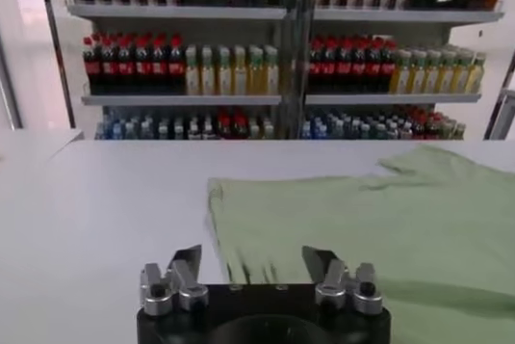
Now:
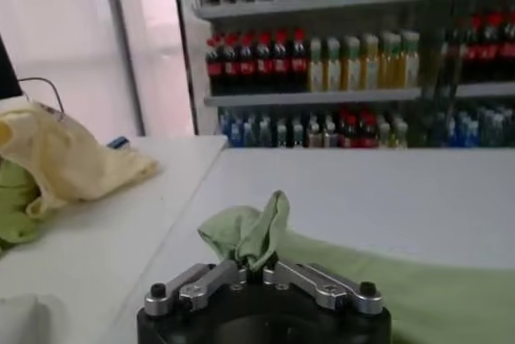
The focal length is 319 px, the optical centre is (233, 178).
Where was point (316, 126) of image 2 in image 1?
[195, 127]
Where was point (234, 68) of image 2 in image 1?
[112, 68]
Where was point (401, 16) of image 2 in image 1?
[269, 34]
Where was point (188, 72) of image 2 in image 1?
[61, 71]
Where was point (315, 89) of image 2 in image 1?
[191, 92]
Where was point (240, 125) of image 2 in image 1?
[122, 125]
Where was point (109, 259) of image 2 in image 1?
out of view
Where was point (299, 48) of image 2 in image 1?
[175, 53]
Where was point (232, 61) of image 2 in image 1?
[110, 61]
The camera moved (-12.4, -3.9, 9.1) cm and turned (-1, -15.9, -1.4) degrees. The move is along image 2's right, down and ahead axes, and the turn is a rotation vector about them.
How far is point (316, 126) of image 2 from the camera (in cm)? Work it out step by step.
Same point in image 1: (195, 127)
Lens distortion: small
Corrected for the turn = (195, 127) rotated by (1, 15.9, 1.4) degrees = (285, 121)
Disparity in x = 285 - 316 = -31 px
Pixels from centre = 285 - 233 = 52 px
Depth = (focal length * move right - pixels from centre * move ahead) / disparity = (319 * (-12.4) - 52 * 9.1) / (-31) = (-3955.6 - 473.2) / (-31) = -4428.8 / (-31) = 142.9 cm
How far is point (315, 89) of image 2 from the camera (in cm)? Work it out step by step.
Same point in image 1: (191, 92)
Lens distortion: small
Corrected for the turn = (191, 92) rotated by (1, 15.9, 1.4) degrees = (282, 86)
Disparity in x = 282 - 315 = -33 px
Pixels from centre = 282 - 233 = 49 px
Depth = (focal length * move right - pixels from centre * move ahead) / disparity = (319 * (-12.4) - 49 * 9.1) / (-33) = (-3955.6 - 445.9) / (-33) = -4401.5 / (-33) = 133.4 cm
